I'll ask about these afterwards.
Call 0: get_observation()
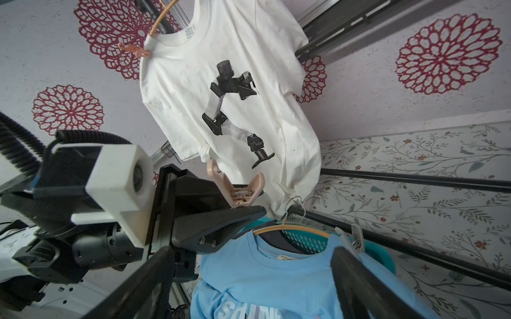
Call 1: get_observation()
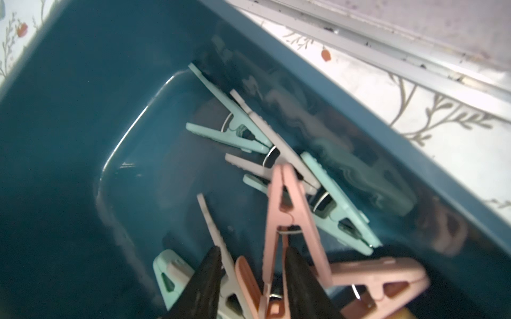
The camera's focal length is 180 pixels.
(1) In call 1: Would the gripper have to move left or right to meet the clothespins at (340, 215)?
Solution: Right for the clothespins at (340, 215).
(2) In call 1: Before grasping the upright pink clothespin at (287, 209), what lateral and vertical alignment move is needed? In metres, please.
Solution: Needs 0.016 m to the right and 0.027 m up to point at the upright pink clothespin at (287, 209).
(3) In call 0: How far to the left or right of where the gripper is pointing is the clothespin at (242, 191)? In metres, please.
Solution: For the clothespin at (242, 191): 0.011 m to the left.
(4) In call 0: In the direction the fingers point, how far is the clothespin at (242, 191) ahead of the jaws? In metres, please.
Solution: Something like 0.069 m.
